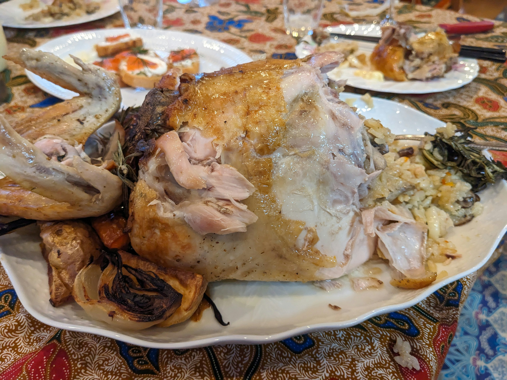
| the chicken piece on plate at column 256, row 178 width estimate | 14.2 cm |
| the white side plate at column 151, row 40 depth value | 52.8 cm |
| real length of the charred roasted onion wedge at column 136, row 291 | 7.4 cm |
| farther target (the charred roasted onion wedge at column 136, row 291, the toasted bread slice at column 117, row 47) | the toasted bread slice |
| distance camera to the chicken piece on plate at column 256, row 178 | 22.3 cm |
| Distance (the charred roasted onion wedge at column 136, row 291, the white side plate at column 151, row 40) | 41.8 cm |
